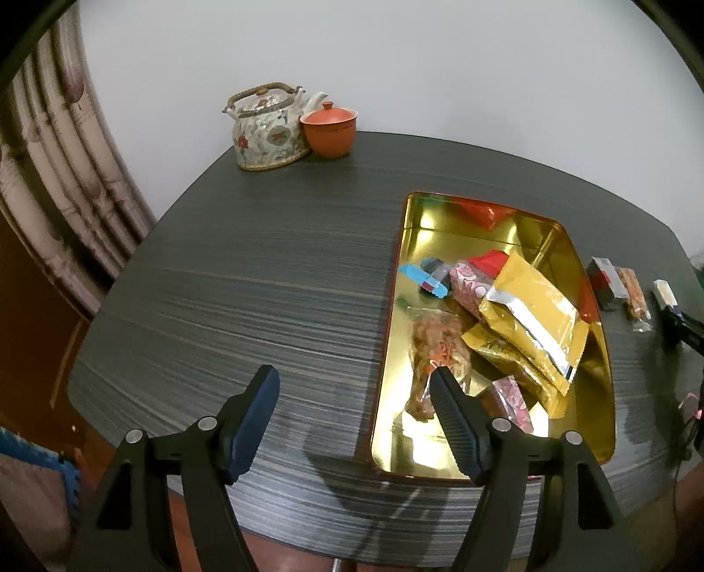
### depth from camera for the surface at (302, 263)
Approximately 262 millimeters

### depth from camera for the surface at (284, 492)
Approximately 147 millimeters

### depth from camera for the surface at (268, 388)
Approximately 95 millimeters

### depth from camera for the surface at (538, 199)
Approximately 321 millimeters

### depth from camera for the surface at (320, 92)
Approximately 360 millimeters

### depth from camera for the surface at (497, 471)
Approximately 52 millimeters

